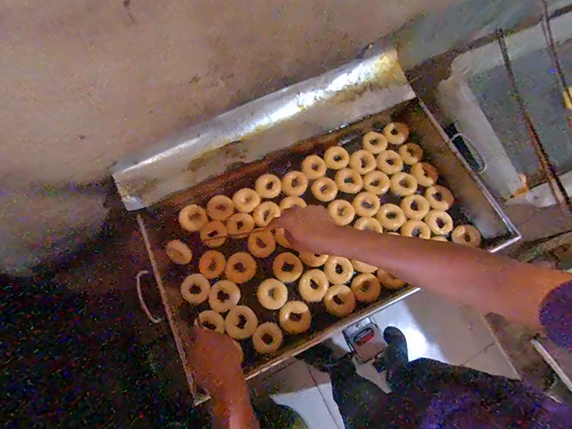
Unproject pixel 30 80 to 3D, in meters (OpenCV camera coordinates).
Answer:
(-0.489, -0.256, 0.548)

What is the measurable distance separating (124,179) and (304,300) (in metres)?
0.54

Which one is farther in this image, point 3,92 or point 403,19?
point 403,19

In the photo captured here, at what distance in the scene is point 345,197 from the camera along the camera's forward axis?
32.96 inches

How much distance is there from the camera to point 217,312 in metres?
0.72

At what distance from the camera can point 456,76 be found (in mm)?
764

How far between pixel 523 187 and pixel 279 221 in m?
0.71

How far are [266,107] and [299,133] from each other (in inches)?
4.94

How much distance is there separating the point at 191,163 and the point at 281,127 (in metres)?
0.27

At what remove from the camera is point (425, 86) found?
853 mm

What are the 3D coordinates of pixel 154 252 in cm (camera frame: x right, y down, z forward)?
(-33.1, 9.6, 71.9)

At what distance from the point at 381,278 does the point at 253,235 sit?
363 mm

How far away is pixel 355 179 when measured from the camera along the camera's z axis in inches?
33.71

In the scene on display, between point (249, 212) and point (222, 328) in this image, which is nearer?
point (222, 328)

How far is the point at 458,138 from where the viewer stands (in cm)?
78.5

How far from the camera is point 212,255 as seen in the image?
2.560ft

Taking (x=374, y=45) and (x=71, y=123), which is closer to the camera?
(x=71, y=123)

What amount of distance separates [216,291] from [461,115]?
0.85 meters

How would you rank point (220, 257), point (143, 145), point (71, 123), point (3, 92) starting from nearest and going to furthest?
point (3, 92)
point (71, 123)
point (143, 145)
point (220, 257)

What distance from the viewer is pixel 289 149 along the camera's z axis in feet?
2.76

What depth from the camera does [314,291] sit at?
2.499ft

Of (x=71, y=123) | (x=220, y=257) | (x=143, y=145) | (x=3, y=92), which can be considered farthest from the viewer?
(x=220, y=257)

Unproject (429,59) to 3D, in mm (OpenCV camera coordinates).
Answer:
(393, -424, 782)
